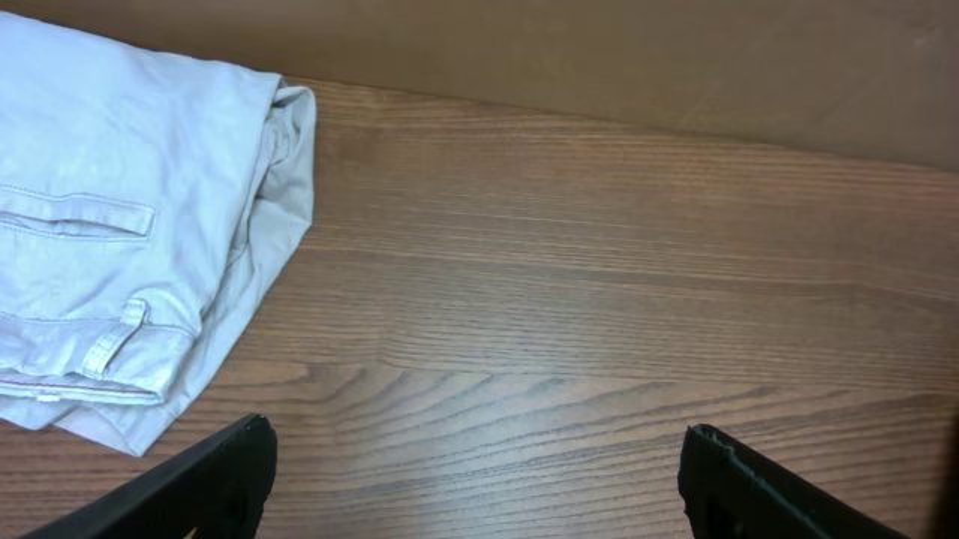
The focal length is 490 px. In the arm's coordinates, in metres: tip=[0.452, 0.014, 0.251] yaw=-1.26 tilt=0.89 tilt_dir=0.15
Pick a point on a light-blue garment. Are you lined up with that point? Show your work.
Light-blue garment: pixel (158, 139)
Spot straight below the gripper: (404, 471)
Gap right in the image ≈ -0.176 m
Gap up in the image ≈ 0.192 m
Image right, in the arm's axes = (cos(yaw), sin(yaw)) = (cos(-1.26), sin(-1.26)) = (0.306, -0.952)
Image up, in the arm's axes = (-sin(yaw), cos(yaw)) = (0.952, 0.306)
Move = gap right × image right + gap up × image up = -0.176 × (0.306, -0.952) + 0.192 × (0.952, 0.306) = (0.129, 0.226) m
New position = tip + move = (0.452, 0.014) + (0.129, 0.226) = (0.581, 0.240) m
Distance to move = √(0.129² + 0.226²) = 0.260 m
Lined up (within 0.02 m)? 0.260 ≥ 0.02, so no
